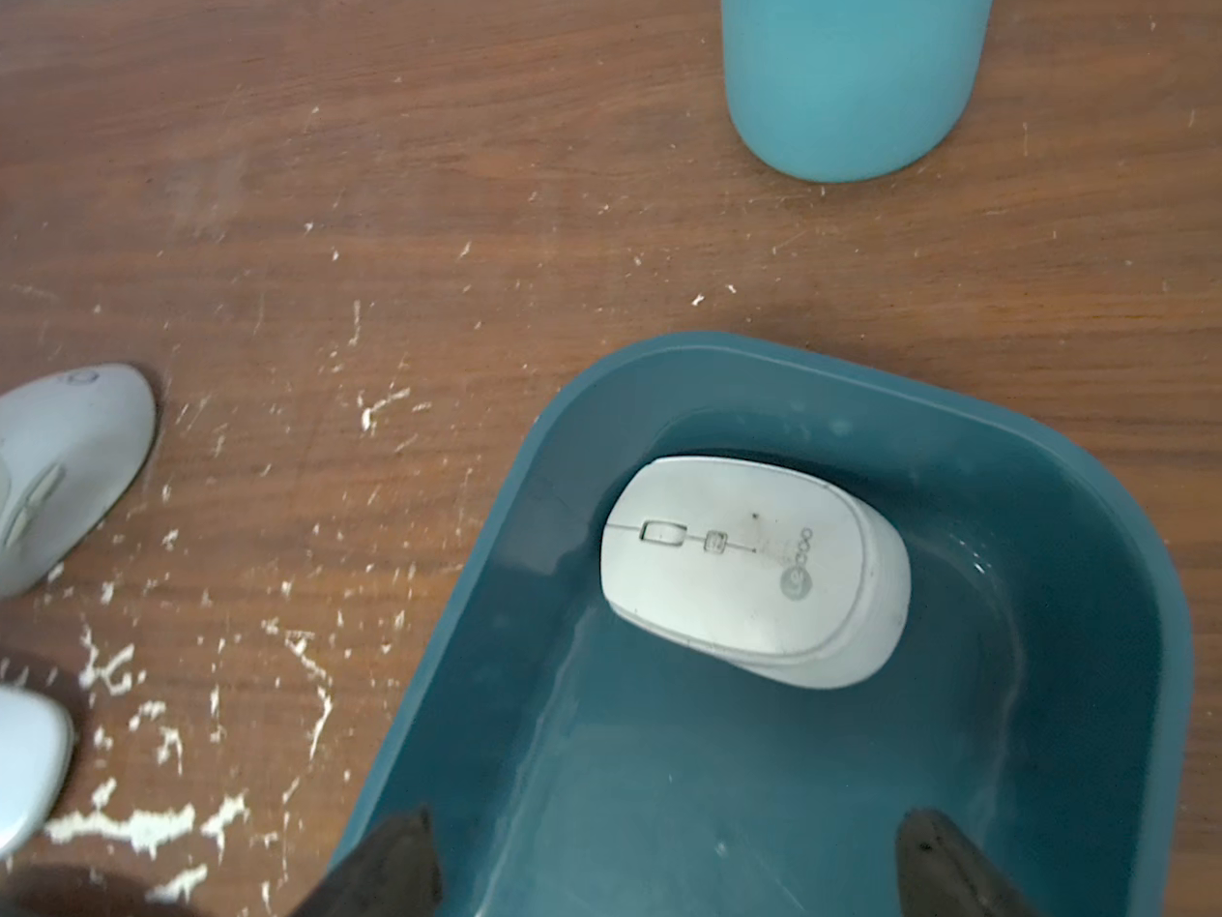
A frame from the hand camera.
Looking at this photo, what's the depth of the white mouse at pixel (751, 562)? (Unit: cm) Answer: About 19.1 centimeters
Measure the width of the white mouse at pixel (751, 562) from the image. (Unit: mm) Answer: About 57 millimeters
